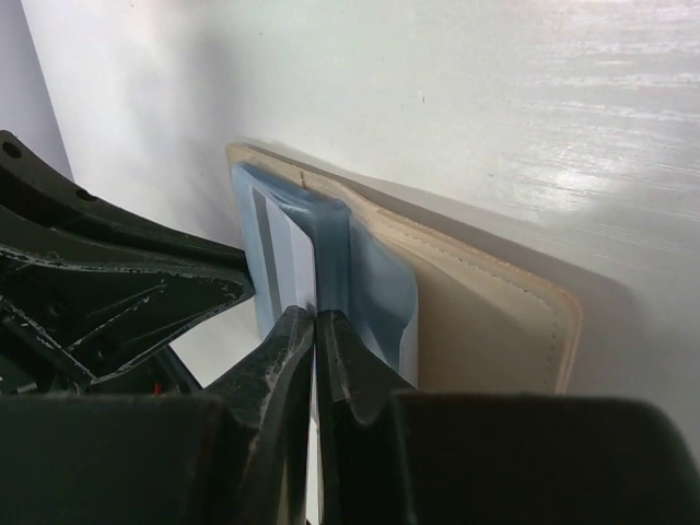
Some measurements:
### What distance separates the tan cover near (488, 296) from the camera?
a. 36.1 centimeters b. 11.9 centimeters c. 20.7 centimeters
b

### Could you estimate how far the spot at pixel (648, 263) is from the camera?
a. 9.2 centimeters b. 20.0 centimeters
a

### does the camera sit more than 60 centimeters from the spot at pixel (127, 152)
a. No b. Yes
a

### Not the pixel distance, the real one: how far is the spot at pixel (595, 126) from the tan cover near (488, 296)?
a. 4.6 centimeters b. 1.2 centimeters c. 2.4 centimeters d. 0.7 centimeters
a

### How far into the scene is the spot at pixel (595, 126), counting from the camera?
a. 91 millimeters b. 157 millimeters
a

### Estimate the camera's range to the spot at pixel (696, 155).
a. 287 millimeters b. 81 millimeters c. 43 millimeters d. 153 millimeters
b

